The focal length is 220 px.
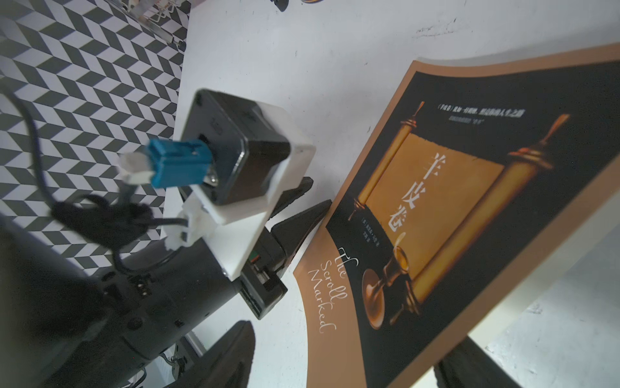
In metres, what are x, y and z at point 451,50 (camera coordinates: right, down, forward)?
(0.097, -0.103, 0.161)

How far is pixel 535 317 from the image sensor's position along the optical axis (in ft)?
0.41

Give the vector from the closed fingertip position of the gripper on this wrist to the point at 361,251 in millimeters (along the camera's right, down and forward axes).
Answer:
(30, -15, 65)

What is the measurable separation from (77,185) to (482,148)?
1.991ft

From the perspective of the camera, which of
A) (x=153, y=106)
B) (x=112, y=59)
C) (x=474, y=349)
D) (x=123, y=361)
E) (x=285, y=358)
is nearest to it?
(x=474, y=349)

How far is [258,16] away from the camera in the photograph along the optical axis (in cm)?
31.8

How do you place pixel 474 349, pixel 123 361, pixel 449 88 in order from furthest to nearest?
1. pixel 449 88
2. pixel 123 361
3. pixel 474 349

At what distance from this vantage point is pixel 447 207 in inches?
4.39

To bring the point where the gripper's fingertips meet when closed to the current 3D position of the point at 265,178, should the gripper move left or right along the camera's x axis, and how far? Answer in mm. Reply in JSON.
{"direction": "left", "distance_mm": 24}

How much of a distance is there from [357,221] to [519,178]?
0.337ft

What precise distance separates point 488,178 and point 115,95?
59.0cm

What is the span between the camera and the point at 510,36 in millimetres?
141

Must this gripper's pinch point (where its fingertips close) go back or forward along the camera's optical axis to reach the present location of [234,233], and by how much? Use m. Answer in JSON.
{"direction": "forward", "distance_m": 0.026}

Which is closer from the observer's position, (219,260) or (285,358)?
(219,260)

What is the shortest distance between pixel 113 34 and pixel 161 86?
95mm

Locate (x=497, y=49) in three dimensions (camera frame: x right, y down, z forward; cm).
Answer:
(11.8, -9.4, 14.4)

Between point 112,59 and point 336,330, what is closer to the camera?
point 336,330

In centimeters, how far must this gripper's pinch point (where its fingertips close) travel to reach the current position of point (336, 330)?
7.4

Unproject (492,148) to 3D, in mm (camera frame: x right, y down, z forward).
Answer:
(82, -23, 104)

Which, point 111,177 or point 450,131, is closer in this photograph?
point 450,131

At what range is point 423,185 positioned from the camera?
0.13 metres

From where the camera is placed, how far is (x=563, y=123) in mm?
84

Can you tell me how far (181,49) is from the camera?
18.72 inches

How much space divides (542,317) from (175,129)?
0.63m

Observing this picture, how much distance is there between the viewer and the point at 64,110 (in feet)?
1.22

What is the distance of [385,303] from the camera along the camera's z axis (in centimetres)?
12.4

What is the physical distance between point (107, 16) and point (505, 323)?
0.67 metres
